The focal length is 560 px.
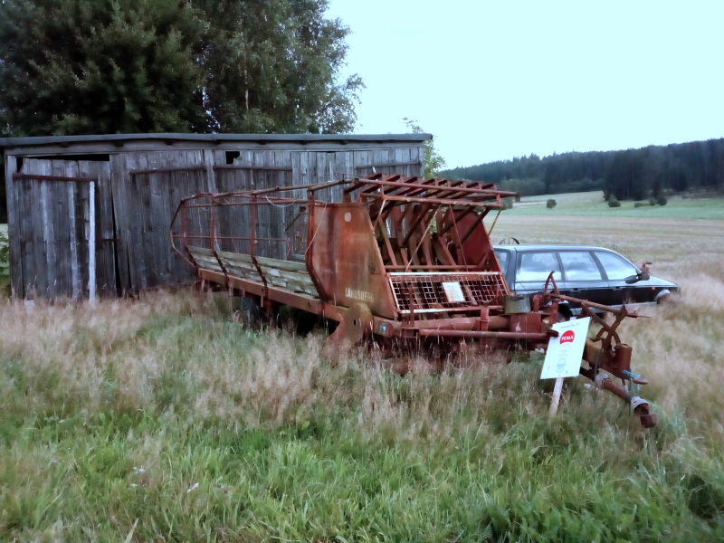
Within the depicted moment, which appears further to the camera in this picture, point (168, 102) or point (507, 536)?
point (168, 102)

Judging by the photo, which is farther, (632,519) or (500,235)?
(500,235)

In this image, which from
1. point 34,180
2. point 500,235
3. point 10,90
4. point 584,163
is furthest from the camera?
point 500,235

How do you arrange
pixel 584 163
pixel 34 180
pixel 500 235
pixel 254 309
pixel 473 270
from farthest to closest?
1. pixel 500 235
2. pixel 584 163
3. pixel 34 180
4. pixel 254 309
5. pixel 473 270

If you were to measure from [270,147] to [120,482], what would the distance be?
873 centimetres

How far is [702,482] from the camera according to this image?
3.34 metres

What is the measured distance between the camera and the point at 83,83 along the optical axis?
51.6 ft

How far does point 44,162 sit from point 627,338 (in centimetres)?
945

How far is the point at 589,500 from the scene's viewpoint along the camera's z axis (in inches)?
123

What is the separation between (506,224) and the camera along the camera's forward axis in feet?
80.1

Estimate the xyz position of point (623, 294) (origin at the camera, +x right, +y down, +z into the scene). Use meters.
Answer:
(3.90, 0.34, 8.43)

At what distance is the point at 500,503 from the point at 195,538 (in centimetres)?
164

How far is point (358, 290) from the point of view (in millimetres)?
5586

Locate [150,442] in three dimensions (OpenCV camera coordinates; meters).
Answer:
(-1.41, 1.14, 3.77)

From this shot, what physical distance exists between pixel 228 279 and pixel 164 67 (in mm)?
11233

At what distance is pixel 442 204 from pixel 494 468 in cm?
306

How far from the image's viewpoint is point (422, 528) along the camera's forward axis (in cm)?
297

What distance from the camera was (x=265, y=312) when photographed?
7996 mm

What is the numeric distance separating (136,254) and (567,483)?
8896 mm

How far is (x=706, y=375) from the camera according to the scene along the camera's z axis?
5.30 m

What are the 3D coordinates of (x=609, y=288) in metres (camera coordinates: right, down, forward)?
(3.62, 0.25, 8.27)

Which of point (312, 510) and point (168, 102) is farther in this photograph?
point (168, 102)

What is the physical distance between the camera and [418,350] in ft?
17.4
